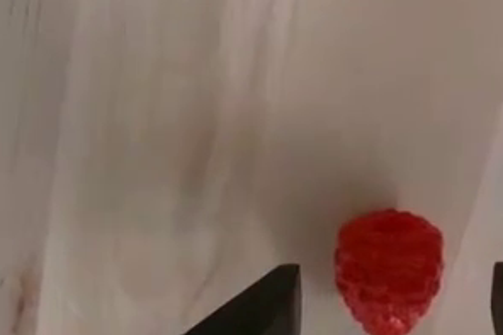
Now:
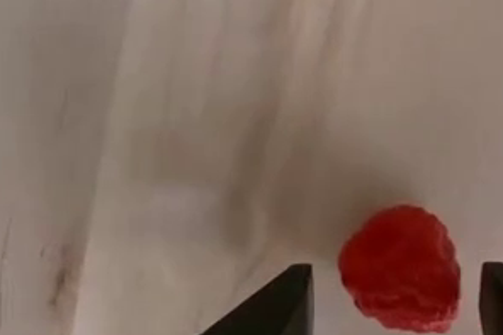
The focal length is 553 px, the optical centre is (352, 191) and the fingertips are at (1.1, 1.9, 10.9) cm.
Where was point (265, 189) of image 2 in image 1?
[210, 207]
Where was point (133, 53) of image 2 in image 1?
[77, 88]
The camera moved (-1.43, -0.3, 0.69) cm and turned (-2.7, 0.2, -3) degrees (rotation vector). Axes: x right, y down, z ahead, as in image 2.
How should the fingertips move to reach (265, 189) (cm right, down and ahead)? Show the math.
In image 1: (210, 207)
Lens distortion: small
Corrected for the turn = (210, 207) rotated by (2.7, -0.2, 3) degrees = (208, 173)
Disparity in x = 208 - 265 = -57 px
Pixels from centre = 208 - 352 = -144 px
Depth = (focal length · move right - pixels from centre · move ahead) / disparity = (553 · (-1.43) - (-144) · 0.69) / (-57) = (-790.79 - (-99.36)) / (-57) = -691.43 / (-57) = 12.1 cm
Right of the camera = (x - centre x) · depth / focal length = (265 - 352) · 12.1 / 553 = -1.9 cm
Down from the camera = (y - centre y) · depth / focal length = (189 - 191) · 12.1 / 553 = 0.0 cm
Offset = (right, down, depth) - fingertips = (-1.9, 0.0, 12.1) - (1.1, 1.9, 10.9) = (-3.0, -1.9, 1.2) cm
Between the fingers? no
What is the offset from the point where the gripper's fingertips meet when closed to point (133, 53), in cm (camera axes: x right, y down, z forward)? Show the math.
In image 1: (77, 88)
Lens distortion: small
Corrected for the turn = (77, 88) rotated by (2.7, -0.2, 3) degrees = (78, 46)
Disparity in x = 78 - 133 = -55 px
Pixels from centre = 78 - 352 = -274 px
Depth = (focal length · move right - pixels from centre · move ahead) / disparity = (553 · (-1.43) - (-274) · 0.69) / (-55) = (-790.79 - (-189.06)) / (-55) = -601.73 / (-55) = 10.9 cm
Right of the camera = (x - centre x) · depth / focal length = (133 - 352) · 10.9 / 553 = -4.3 cm
Down from the camera = (y - centre y) · depth / focal length = (53 - 191) · 10.9 / 553 = -2.7 cm
Offset = (right, down, depth) - fingertips = (-4.3, -2.7, 10.9) - (1.1, 1.9, 10.9) = (-5.4, -4.6, 0.0) cm
Between the fingers? no
